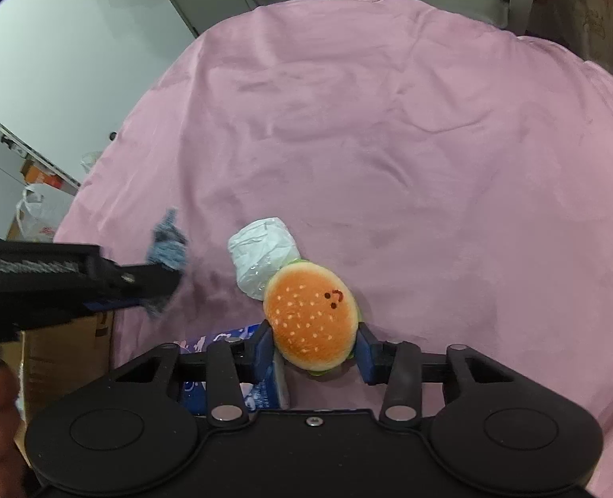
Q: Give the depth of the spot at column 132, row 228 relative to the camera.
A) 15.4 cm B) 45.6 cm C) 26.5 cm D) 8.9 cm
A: C
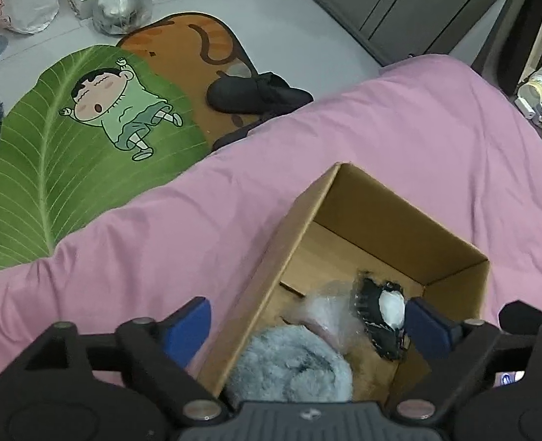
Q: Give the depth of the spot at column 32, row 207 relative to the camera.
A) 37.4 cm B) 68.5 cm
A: B
